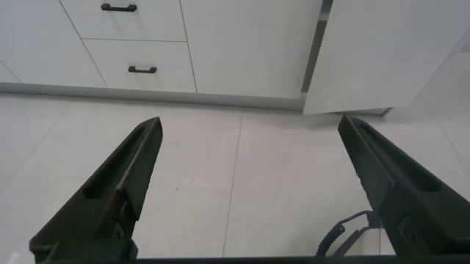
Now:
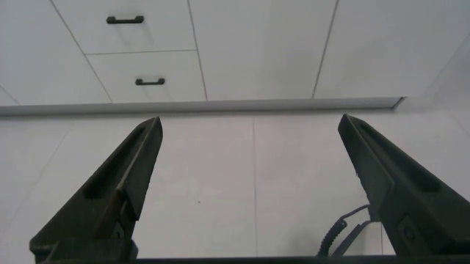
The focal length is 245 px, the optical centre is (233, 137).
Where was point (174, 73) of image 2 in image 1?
[166, 63]
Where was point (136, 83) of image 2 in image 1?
[129, 70]
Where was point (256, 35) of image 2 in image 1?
[244, 32]
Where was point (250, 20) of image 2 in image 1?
[238, 16]
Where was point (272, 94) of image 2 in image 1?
[260, 91]
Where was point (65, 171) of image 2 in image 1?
[56, 149]
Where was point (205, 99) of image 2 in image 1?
[196, 91]
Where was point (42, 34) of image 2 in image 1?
[42, 15]
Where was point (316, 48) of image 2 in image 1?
[304, 49]
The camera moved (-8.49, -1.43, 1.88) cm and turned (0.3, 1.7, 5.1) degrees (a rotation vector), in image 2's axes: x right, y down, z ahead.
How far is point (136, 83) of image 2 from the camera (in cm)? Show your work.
In image 1: (129, 70)
Lens distortion: small
Corrected for the turn = (129, 70) rotated by (-0.3, -1.7, -5.1) degrees = (115, 80)
Shift in x = 115 - 136 = -21 px
Pixels from centre = 115 - 233 = -118 px
Depth = (focal length * move right - pixels from centre * move ahead) / shift = (245 * (-8.49) - (-118) * 1.88) / (-21) = (-2080.05 - (-221.84)) / (-21) = -1858.21 / (-21) = 88.5 cm
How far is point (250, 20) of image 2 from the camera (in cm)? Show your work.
In image 1: (238, 16)
Lens distortion: small
Corrected for the turn = (238, 16) rotated by (-0.3, -1.7, -5.1) degrees = (220, 18)
Shift in x = 220 - 250 = -30 px
Pixels from centre = 220 - 233 = -13 px
Depth = (focal length * move right - pixels from centre * move ahead) / shift = (245 * (-8.49) - (-13) * 1.88) / (-30) = (-2080.05 - (-24.44)) / (-30) = -2055.61 / (-30) = 68.5 cm
